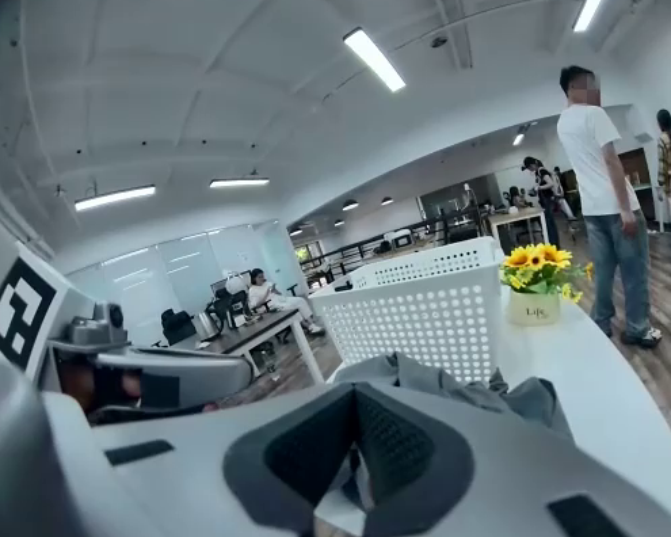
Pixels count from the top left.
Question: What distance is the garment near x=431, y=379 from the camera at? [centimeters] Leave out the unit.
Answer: 22.9

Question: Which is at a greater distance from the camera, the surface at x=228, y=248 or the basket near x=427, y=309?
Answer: surface at x=228, y=248

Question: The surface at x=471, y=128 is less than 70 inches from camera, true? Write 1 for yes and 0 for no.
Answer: 0

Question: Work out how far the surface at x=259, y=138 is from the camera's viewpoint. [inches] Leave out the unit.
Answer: 152.2

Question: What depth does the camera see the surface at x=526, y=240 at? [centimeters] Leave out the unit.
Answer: 308.8

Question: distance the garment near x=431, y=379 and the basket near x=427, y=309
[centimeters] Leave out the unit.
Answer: 9.5

